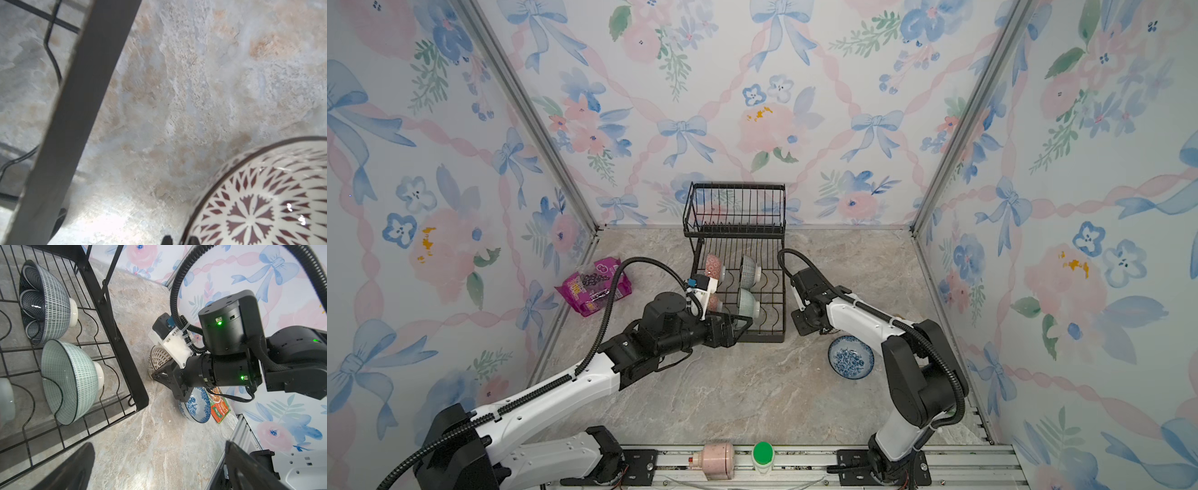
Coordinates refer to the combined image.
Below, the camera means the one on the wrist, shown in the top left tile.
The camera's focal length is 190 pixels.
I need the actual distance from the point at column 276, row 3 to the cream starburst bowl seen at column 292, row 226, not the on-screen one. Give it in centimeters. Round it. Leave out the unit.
14
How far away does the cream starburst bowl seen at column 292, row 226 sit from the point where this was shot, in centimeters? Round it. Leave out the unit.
11
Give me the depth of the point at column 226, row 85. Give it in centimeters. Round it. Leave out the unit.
14
